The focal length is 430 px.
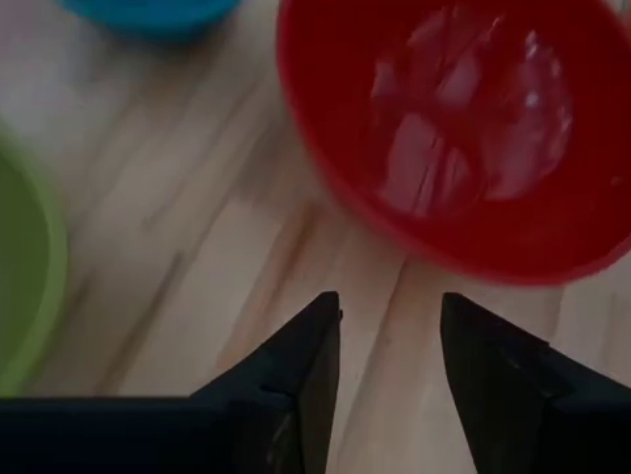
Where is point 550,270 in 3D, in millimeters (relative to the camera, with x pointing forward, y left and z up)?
(227, -133, -19)

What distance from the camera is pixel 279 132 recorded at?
33.6 cm

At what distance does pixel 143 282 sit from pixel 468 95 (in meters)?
0.268

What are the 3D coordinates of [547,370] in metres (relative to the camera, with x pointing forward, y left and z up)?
(0.064, -0.037, -0.021)

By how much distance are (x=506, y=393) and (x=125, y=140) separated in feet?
1.016

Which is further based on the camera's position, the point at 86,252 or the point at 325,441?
the point at 86,252

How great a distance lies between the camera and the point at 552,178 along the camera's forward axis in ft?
0.948

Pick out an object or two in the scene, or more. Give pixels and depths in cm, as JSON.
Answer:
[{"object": "red bowl", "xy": [476, 132], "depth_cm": 31.4}]

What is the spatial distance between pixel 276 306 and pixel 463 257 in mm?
130

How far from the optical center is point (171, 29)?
0.906 feet

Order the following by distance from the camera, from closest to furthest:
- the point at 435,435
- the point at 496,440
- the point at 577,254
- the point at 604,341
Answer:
1. the point at 496,440
2. the point at 577,254
3. the point at 435,435
4. the point at 604,341

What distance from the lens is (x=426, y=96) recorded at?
0.315 meters

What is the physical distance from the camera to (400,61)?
30.6 centimetres

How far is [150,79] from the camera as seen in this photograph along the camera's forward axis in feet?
1.085

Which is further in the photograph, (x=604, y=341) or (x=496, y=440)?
(x=604, y=341)

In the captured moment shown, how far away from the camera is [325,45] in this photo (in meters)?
0.259

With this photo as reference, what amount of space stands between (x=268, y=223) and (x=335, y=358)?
22.5 centimetres

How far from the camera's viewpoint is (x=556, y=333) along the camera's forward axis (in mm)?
323
